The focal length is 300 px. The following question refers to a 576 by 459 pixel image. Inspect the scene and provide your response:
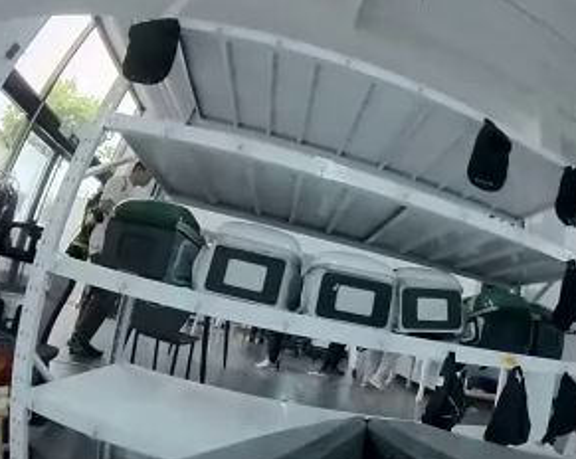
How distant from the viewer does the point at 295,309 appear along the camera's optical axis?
0.890 m

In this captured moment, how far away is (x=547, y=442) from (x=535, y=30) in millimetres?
2144

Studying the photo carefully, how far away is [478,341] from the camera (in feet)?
2.736

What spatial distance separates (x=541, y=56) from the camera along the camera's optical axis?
1.372m

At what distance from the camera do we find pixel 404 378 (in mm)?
3906

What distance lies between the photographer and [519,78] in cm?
159.2

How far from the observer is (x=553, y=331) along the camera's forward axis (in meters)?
0.896

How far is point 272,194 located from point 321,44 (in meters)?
1.130

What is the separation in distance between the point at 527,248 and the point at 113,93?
1415mm

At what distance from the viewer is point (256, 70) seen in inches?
43.19

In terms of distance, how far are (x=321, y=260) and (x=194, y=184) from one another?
0.617m

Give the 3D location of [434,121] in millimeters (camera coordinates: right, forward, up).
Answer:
(533, 1025, 427)

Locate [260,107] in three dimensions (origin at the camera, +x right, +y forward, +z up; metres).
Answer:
(-0.132, 1.317, 0.535)

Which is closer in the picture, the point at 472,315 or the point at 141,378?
the point at 472,315

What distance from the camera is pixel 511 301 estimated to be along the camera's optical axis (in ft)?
2.851

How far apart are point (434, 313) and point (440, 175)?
77.0 cm

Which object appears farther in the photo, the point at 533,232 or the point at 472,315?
the point at 533,232

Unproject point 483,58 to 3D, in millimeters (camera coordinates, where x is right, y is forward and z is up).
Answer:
(1219, 1607, 1200)

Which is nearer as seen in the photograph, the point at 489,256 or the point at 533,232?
the point at 489,256

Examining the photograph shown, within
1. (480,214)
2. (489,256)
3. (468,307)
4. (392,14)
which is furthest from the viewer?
(392,14)

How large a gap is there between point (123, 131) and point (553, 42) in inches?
88.02

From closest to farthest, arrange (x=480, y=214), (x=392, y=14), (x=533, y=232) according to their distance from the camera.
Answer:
1. (x=480, y=214)
2. (x=533, y=232)
3. (x=392, y=14)

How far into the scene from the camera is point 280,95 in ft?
3.961
